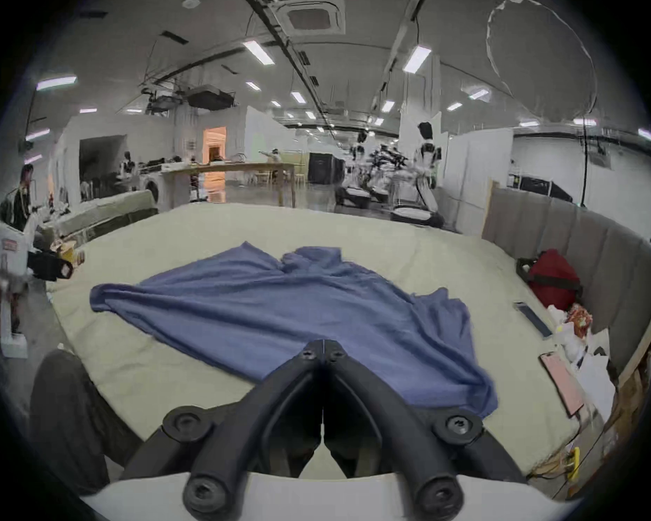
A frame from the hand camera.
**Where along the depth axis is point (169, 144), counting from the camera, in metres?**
About 4.906 metres.

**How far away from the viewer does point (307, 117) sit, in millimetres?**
About 6818 millimetres.

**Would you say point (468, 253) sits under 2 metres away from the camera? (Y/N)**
Y.

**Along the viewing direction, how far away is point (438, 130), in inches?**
About 102.3 inches.

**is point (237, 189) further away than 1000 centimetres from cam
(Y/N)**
N.

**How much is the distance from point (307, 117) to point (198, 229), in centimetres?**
About 843.4 centimetres.

